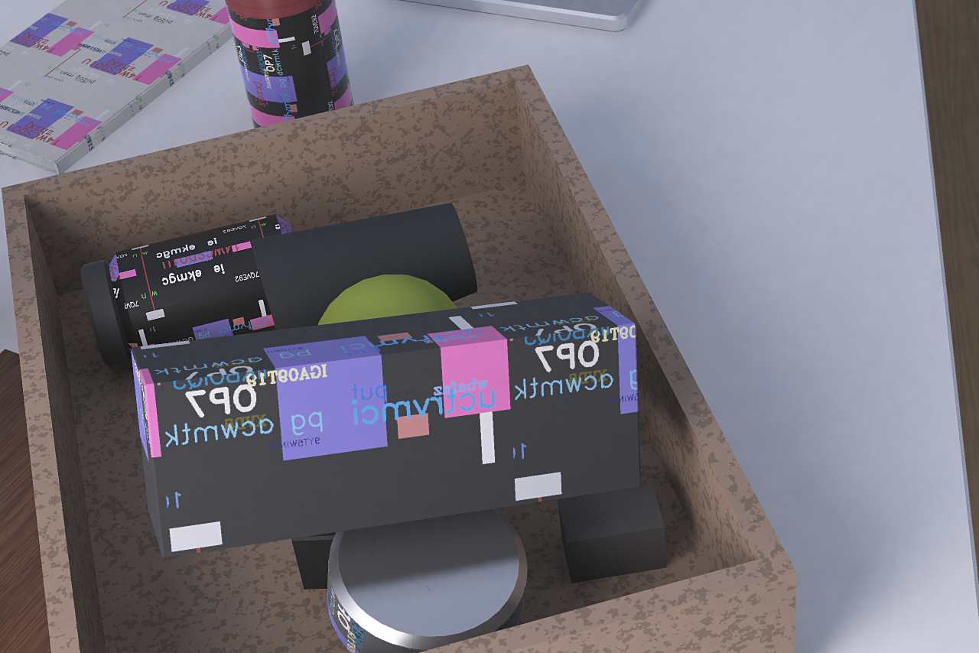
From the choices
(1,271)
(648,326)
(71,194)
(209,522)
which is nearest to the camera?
(209,522)

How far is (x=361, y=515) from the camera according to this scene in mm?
763

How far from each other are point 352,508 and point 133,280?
25.5cm

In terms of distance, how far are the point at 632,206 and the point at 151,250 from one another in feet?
0.91

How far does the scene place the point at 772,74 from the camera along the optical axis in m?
1.15

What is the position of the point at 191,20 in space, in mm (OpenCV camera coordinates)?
(-201, -206, 1245)

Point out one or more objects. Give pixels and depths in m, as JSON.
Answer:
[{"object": "block", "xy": [612, 533], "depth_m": 0.835}, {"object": "jar", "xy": [180, 290], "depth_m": 0.959}]

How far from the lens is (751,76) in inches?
45.19

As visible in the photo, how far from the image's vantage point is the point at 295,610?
85.6 cm

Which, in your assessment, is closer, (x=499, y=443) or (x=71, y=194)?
(x=499, y=443)

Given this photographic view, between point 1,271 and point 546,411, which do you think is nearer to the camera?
point 546,411

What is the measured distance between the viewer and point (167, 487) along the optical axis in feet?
2.42

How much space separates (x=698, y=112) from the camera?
44.29 inches

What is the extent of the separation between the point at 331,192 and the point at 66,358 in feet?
0.57

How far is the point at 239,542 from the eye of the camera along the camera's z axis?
0.75m

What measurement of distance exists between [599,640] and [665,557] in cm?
11.2

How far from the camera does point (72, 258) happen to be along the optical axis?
1035mm

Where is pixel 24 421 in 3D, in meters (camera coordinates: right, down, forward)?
(-0.245, 0.050, 0.976)
